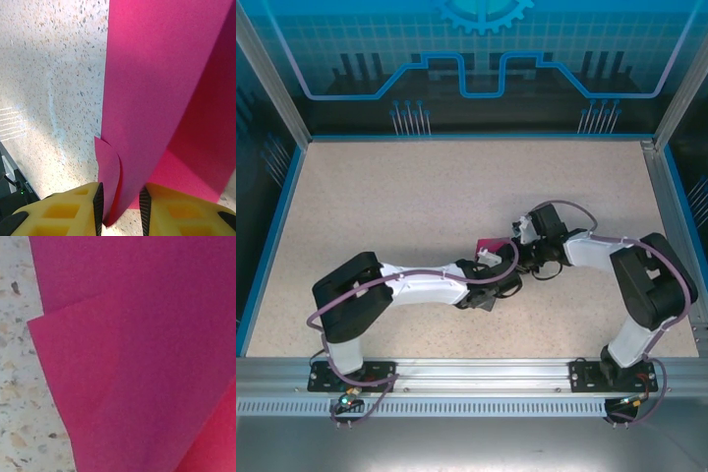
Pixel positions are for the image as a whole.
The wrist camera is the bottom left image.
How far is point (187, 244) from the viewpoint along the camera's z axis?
10.0 centimetres

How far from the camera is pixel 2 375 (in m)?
0.112

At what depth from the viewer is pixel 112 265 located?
104 millimetres

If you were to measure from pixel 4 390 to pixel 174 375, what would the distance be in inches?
1.83

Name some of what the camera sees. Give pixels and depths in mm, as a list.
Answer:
- paper plane [200,305]: 99 mm

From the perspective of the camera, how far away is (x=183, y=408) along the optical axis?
0.326ft

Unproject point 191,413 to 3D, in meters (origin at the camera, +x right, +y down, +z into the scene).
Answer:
(0.018, 0.014, 0.098)

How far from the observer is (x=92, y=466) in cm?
10.6

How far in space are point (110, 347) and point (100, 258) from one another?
23 millimetres

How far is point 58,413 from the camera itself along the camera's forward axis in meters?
0.108

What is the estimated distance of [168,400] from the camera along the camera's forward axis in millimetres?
101

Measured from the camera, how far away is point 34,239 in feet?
0.358

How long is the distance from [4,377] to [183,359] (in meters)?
0.049

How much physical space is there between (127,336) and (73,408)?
0.024 meters

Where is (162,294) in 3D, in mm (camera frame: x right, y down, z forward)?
(11, -15, 101)
